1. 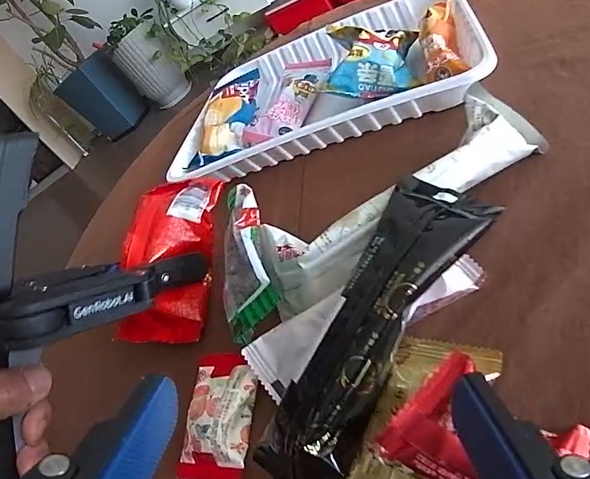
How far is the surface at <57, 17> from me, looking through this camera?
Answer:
1923 mm
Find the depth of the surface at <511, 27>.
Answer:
284 mm
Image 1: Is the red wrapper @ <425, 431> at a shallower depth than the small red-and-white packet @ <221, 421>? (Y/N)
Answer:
Y
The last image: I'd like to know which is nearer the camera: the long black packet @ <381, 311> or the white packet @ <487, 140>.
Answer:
The long black packet
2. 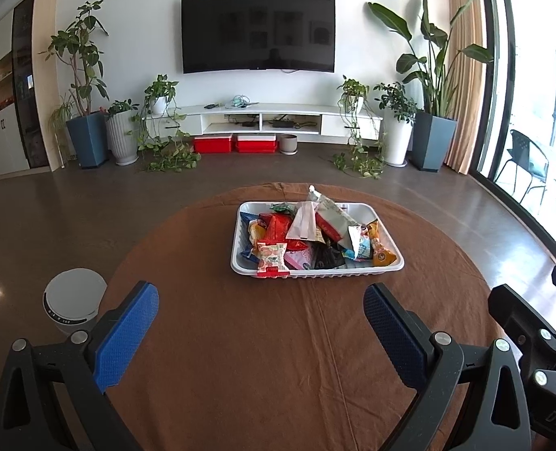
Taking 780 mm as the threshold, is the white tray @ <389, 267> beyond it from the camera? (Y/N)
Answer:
N
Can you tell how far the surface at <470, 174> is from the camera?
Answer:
2429 mm
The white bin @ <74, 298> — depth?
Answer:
562 mm
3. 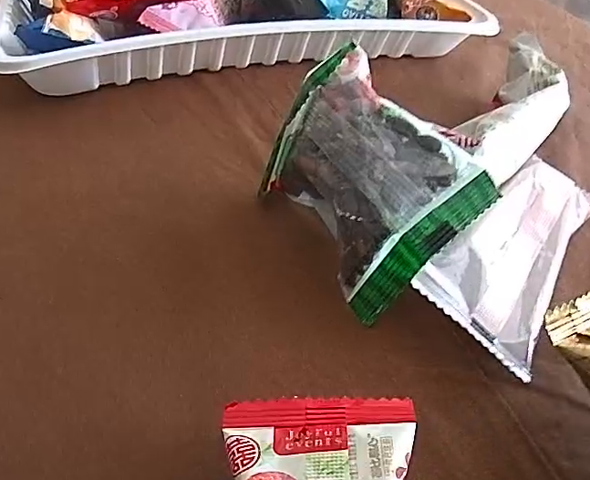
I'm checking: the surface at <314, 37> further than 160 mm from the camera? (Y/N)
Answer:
Y
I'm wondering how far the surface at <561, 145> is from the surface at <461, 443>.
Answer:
199 mm
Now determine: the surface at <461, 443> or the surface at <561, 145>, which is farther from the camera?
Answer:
The surface at <561, 145>
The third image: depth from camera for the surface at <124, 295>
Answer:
182 mm
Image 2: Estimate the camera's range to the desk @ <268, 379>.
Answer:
260 mm
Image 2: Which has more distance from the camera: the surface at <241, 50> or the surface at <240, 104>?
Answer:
The surface at <240, 104>
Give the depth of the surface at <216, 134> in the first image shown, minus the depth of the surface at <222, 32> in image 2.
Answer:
-1204 mm
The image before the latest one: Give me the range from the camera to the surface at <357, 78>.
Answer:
1971 mm
